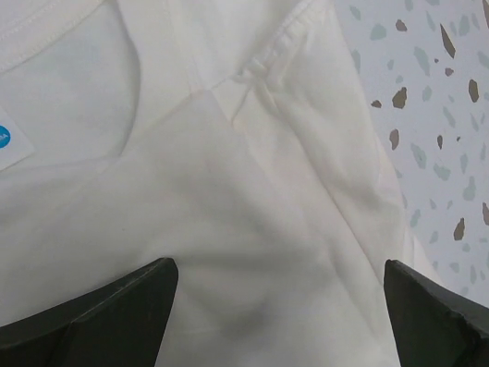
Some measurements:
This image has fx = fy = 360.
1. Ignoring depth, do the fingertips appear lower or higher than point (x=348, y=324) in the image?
higher
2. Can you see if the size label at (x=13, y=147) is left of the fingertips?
yes
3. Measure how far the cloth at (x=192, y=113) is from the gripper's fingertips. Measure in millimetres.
77 millimeters
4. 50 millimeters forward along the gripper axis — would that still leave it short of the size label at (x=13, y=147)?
no
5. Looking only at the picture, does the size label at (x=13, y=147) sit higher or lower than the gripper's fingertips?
higher
